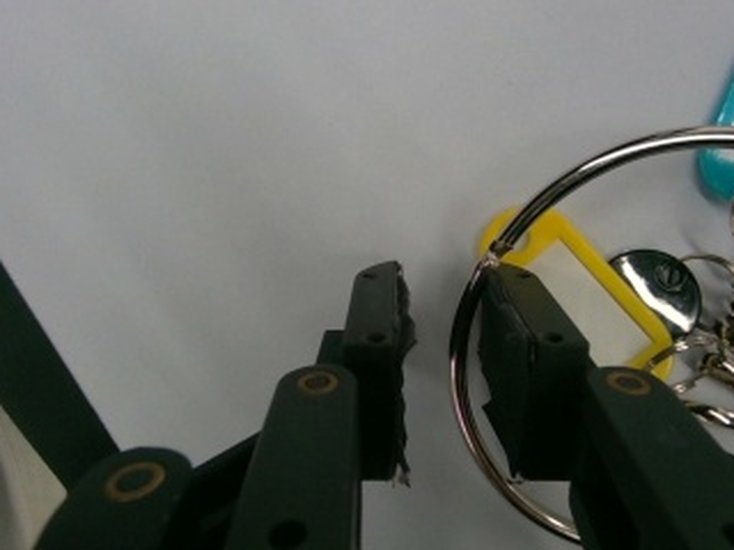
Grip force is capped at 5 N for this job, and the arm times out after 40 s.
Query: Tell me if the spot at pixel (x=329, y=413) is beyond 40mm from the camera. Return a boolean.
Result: True
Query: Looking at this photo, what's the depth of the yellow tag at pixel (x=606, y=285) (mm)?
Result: 100mm from the camera.
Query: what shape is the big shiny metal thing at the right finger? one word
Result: Circular
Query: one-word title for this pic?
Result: Keyring
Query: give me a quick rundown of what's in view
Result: A black two-finger gripper is open over a pale surface, with its right finger inside a large metal ring. A yellow-framed tag and some smaller metal rings and hardware are on the right, with part of a teal item at the right edge. A dark strip crosses the lower left corner.
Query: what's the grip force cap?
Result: The grip force is capped at 5 N.
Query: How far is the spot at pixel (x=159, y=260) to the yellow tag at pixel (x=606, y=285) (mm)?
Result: About 104mm apart.
